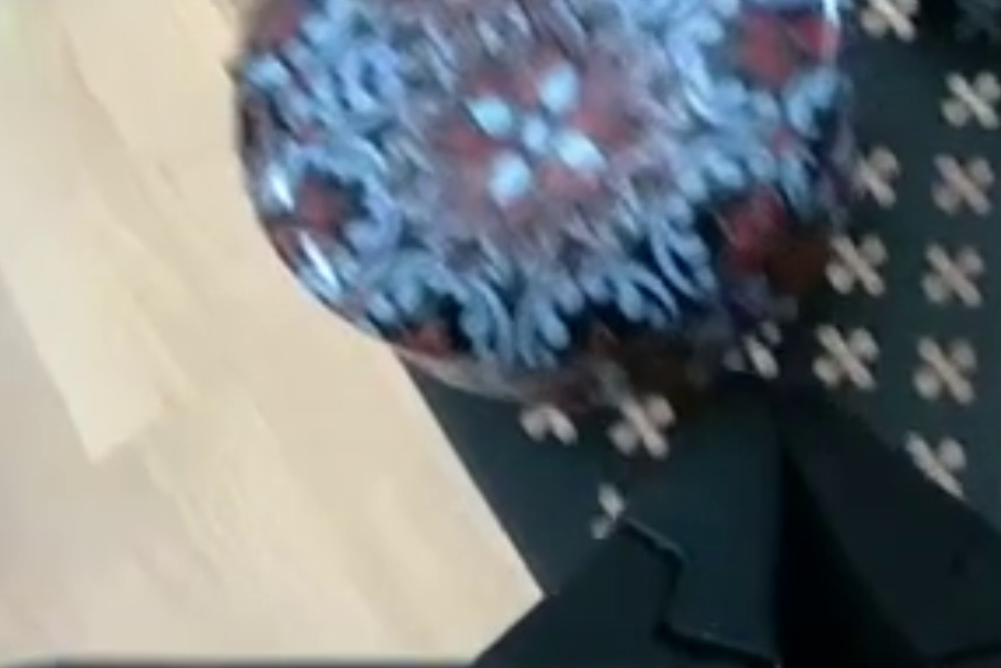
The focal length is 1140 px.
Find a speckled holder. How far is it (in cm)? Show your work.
Location: (544, 92)
Opposite edges: (239, 94), (845, 94)
Apparent span = 845 - 239 = 606 px
True span ≈ 5.7 cm
Distance = focal length · true span / apparent span = 1140 · 5.7 / 606 = 10.7 cm
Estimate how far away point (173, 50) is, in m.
0.337
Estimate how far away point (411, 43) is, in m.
0.107
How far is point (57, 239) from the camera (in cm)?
32.5
